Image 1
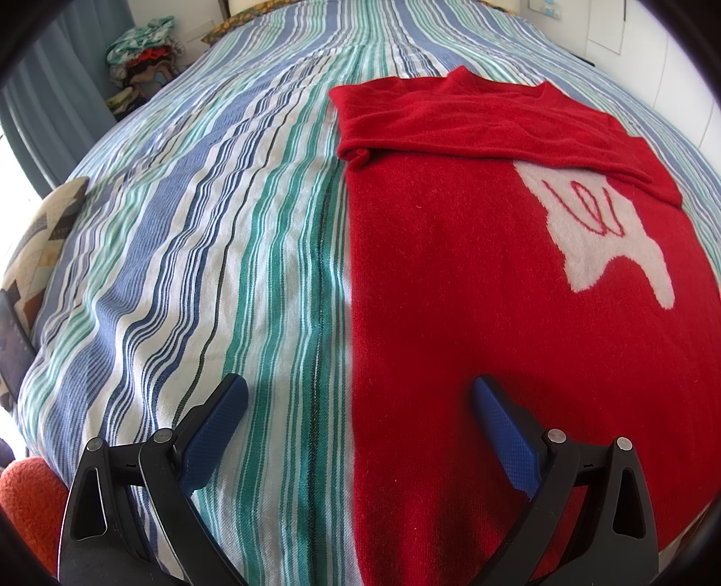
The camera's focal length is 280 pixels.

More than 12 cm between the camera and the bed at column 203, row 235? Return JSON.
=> {"value": true}
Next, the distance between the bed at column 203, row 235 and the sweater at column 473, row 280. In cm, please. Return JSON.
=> {"value_cm": 16.7}
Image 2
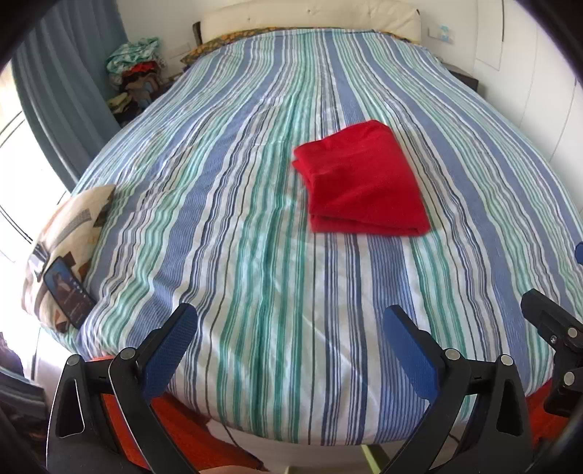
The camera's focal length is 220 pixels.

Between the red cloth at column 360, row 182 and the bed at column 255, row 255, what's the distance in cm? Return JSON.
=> {"value_cm": 18.8}
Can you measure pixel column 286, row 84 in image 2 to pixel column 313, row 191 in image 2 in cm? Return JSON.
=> {"value_cm": 71.0}
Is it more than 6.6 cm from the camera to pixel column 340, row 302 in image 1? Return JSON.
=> {"value": true}
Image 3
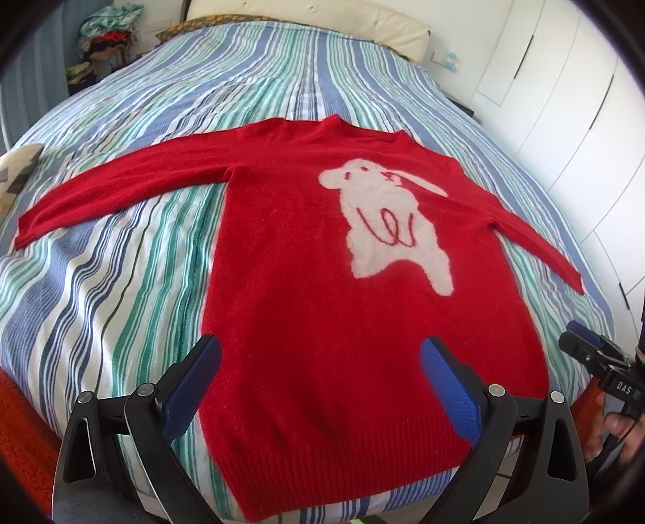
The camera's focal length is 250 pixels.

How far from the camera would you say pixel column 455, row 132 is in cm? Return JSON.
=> {"value_cm": 59.2}
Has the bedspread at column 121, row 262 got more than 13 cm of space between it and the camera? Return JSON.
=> {"value": true}
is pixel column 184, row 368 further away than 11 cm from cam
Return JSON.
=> {"value": false}
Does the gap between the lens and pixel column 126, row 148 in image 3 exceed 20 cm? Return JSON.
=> {"value": true}
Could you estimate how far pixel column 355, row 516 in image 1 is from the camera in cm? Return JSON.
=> {"value_cm": 7.7}
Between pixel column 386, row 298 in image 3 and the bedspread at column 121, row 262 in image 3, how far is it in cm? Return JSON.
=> {"value_cm": 23.3}
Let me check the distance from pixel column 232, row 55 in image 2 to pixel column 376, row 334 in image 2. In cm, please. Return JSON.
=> {"value_cm": 162.2}
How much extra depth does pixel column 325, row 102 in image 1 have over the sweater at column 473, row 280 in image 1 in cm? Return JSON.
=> {"value_cm": 12.6}
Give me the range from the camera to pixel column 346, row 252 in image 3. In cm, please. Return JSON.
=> {"value_cm": 22.1}
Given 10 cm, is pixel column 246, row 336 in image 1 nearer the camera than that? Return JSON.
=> {"value": false}
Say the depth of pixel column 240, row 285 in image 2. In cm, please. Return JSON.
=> {"value_cm": 29.1}
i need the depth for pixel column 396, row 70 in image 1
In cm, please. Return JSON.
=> {"value_cm": 29.3}
